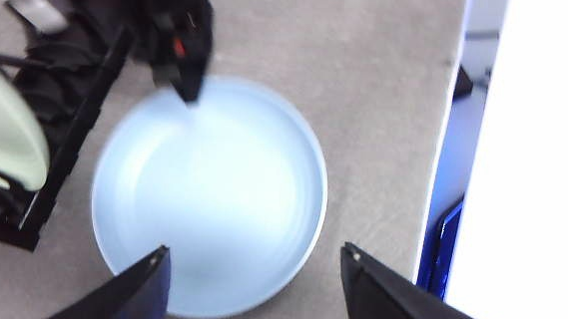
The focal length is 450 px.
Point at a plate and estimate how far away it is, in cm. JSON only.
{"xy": [216, 179], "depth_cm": 39.6}
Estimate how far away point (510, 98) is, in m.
0.374
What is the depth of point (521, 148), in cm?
35.7
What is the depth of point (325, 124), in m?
0.403
